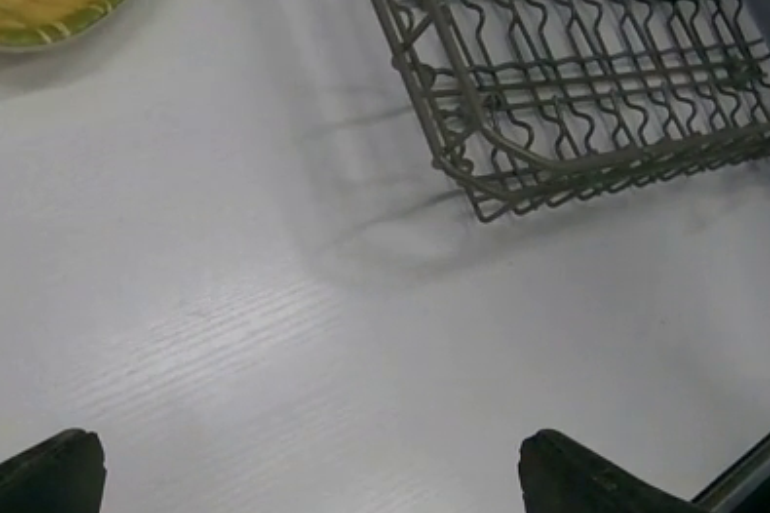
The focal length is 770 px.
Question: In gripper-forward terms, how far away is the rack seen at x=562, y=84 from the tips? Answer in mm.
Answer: 377 millimetres

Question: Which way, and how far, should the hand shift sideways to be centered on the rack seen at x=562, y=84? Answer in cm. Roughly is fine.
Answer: right 15 centimetres

